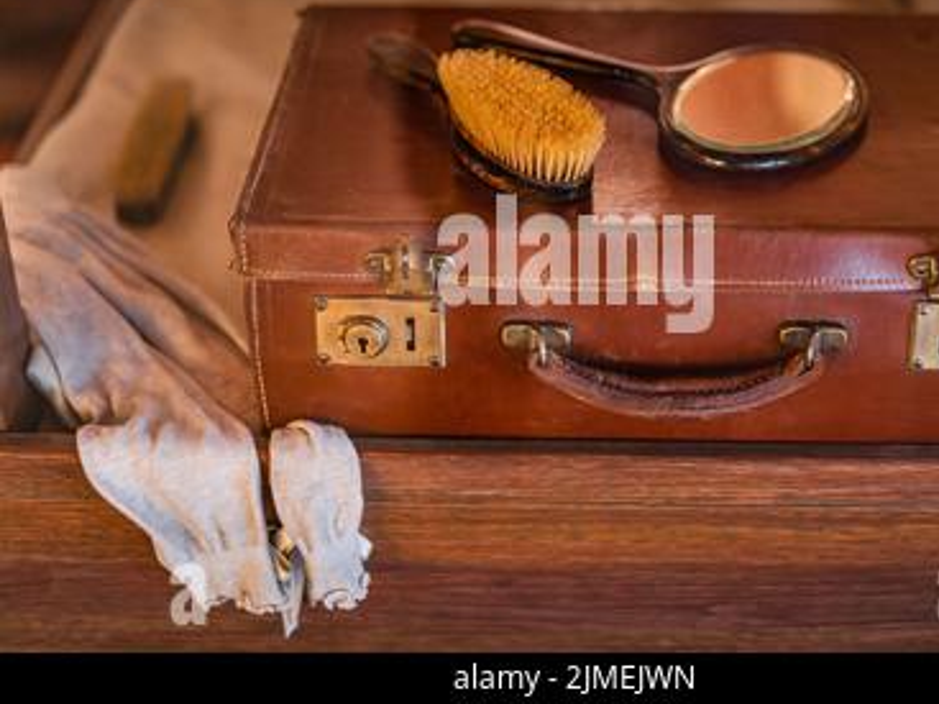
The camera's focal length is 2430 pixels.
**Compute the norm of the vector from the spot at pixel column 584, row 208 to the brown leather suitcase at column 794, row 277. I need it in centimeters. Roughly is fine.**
13 cm

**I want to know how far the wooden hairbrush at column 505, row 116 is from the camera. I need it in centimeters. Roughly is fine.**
139 cm

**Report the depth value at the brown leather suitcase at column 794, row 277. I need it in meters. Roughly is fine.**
1.38 m

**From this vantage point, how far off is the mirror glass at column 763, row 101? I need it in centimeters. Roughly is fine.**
149 cm

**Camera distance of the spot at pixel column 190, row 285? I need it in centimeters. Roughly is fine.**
151 cm

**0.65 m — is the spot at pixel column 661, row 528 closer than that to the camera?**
no

